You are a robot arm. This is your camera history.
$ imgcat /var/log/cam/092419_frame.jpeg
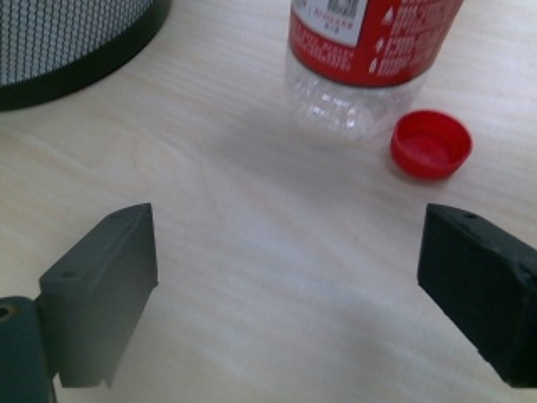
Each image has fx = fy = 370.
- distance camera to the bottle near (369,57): 136 millimetres
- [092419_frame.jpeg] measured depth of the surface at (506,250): 75 millimetres
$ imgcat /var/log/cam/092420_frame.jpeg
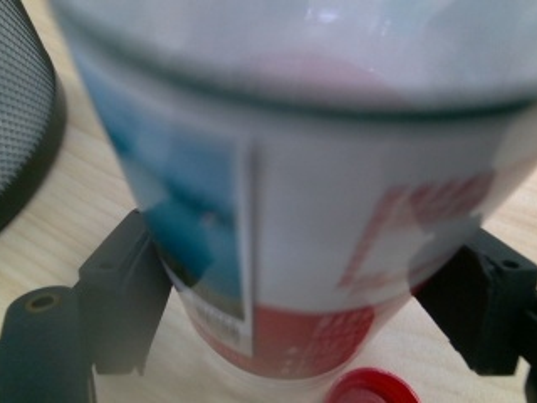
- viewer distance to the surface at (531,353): 70 millimetres
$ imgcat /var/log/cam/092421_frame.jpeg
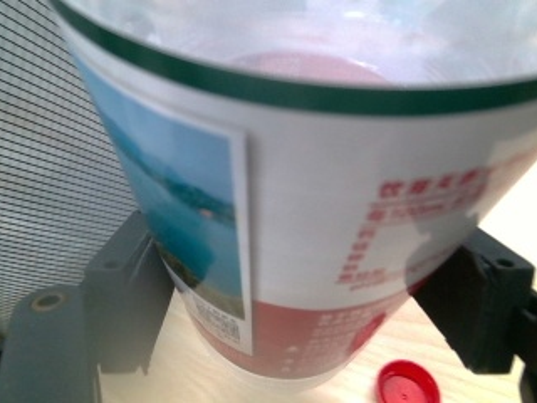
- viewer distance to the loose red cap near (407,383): 211 millimetres
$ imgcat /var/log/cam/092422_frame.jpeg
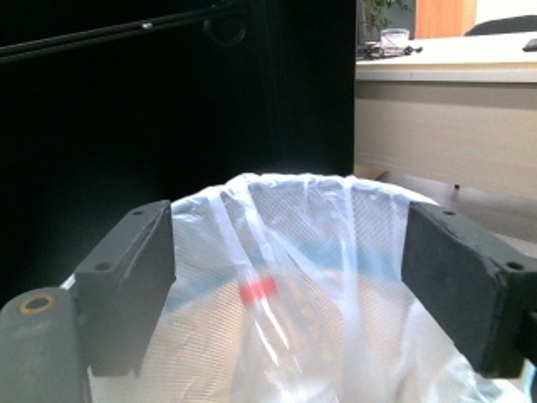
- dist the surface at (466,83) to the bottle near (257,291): 1442 millimetres
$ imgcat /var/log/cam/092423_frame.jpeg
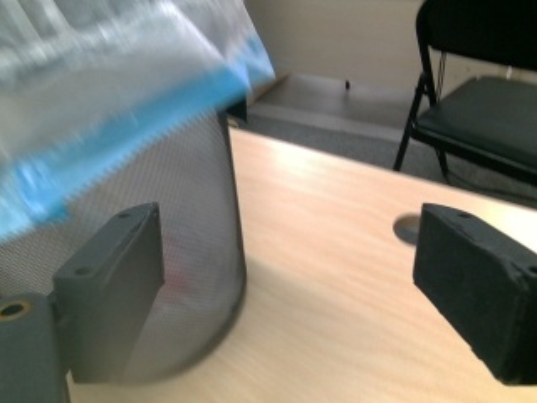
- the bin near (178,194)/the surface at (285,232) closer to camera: the bin near (178,194)
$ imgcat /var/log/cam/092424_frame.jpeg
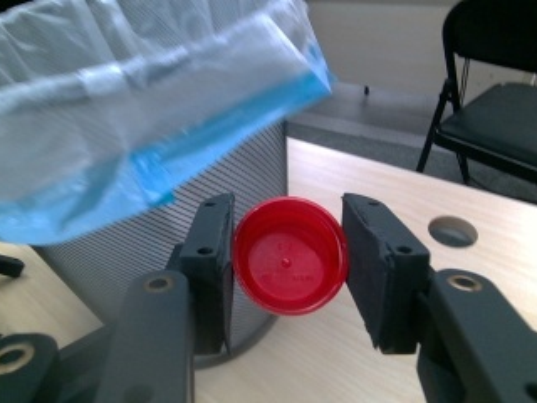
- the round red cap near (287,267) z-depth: 100 millimetres
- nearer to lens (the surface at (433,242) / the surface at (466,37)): the surface at (433,242)
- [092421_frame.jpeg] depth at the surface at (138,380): 227 millimetres
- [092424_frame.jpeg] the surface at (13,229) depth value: 148 millimetres
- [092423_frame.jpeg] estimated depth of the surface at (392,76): 1597 millimetres
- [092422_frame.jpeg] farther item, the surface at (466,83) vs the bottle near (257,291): the surface at (466,83)
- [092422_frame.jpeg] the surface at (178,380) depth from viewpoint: 314 millimetres
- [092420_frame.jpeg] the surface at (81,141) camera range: 192 millimetres
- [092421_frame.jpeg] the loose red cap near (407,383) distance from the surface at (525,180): 212 millimetres
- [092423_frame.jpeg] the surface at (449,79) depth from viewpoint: 1425 millimetres
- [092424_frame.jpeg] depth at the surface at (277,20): 174 millimetres
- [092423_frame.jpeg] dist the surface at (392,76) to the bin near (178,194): 1597 millimetres
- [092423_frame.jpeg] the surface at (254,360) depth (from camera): 312 millimetres
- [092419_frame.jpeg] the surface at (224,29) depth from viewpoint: 225 millimetres
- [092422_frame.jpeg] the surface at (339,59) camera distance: 1379 millimetres
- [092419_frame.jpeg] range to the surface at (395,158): 169 millimetres
